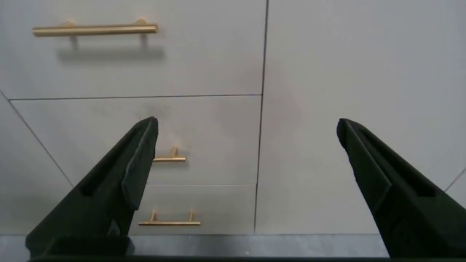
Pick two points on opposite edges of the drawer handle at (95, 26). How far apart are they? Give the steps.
Physical span ≈ 14.9 cm
Opposite edges: (32, 29), (157, 25)
Apparent span = √((157 − 32)² + (29 − 25)²) = 125 px
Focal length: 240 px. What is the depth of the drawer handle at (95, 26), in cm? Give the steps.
Depth = focal length × physical span / apparent span = 240 × 14.9 / 125 = 28.6 cm
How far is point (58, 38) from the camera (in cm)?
31.4
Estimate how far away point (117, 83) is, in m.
0.364
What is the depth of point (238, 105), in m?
0.405
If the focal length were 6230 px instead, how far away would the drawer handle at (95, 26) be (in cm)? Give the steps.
Depth = focal length × physical span / apparent span = 6230 × 14.9 / 125 = 742.6 cm
